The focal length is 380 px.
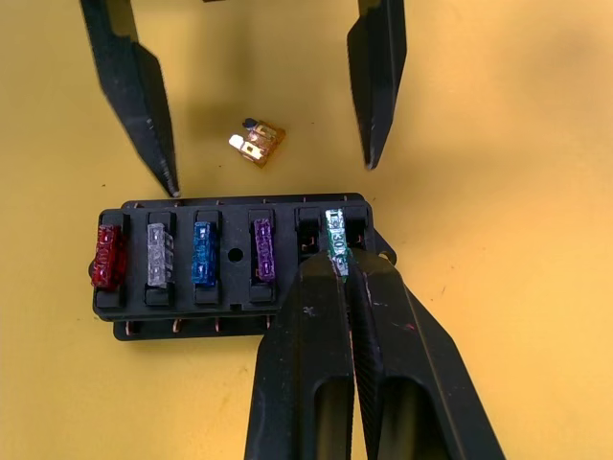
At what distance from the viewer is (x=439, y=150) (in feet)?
0.508

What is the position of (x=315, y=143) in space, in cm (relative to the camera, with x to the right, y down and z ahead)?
(0.4, -3.5, 15.6)

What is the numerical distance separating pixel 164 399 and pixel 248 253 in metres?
0.061

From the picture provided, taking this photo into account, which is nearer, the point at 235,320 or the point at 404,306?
the point at 404,306

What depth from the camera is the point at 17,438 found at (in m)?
0.123

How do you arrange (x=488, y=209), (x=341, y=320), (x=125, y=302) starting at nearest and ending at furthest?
(x=341, y=320)
(x=125, y=302)
(x=488, y=209)

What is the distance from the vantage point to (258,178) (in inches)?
5.95

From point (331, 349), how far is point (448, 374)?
1.9 centimetres

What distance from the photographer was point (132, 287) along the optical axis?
115 mm

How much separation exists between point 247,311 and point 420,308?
6.0cm

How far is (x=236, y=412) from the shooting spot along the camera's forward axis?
0.129 m

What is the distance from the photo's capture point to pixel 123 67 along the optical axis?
0.109 metres

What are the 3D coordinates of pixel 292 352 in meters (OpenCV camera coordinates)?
(-0.002, 0.021, 0.063)

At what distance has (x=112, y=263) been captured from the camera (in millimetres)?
112

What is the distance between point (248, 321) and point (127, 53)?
9.0 cm

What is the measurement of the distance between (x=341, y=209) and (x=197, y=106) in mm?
82

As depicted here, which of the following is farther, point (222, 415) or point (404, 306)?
point (222, 415)

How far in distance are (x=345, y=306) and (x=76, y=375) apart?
0.364ft

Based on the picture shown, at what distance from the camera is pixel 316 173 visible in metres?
0.152

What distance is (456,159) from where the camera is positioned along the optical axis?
0.155 m

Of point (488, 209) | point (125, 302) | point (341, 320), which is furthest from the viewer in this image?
point (488, 209)

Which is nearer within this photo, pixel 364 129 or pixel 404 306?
pixel 404 306

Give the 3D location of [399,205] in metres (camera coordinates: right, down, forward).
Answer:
(0.037, -0.009, 0.149)
